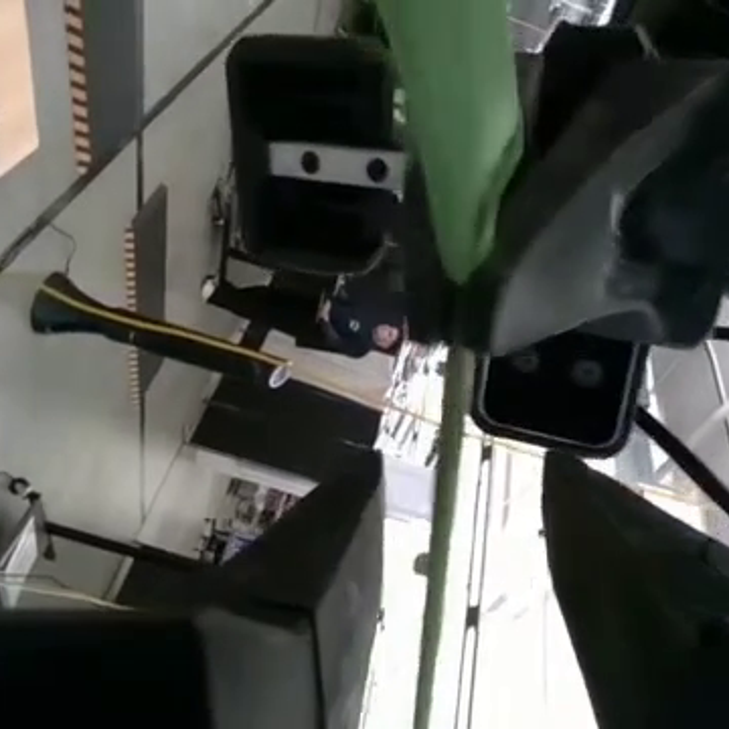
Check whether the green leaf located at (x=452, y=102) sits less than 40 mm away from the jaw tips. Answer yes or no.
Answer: no
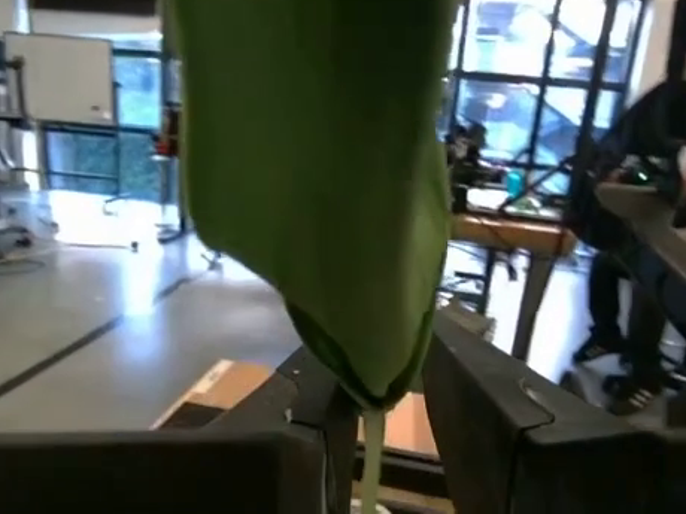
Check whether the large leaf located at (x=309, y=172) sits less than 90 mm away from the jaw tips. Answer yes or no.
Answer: yes
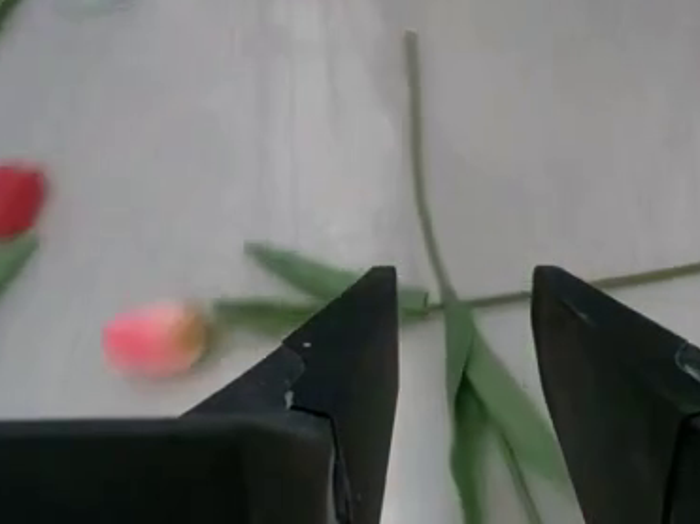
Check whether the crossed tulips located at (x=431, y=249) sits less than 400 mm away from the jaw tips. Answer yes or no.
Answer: yes
